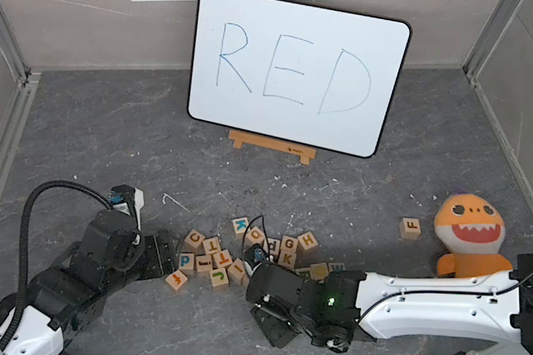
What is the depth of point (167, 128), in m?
1.119
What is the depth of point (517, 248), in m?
0.931
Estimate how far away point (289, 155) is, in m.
1.047
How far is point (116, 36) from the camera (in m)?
1.177
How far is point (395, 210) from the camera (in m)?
0.981
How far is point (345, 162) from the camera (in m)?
1.054
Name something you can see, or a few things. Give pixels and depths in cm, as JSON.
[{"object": "white dry-erase board", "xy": [266, 66], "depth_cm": 98.1}]
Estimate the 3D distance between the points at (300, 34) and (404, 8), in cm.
35.4
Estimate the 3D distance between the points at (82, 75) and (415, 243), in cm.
87.3
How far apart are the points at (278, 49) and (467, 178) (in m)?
0.510
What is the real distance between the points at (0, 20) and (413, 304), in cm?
104.7
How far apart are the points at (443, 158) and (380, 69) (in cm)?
30.5
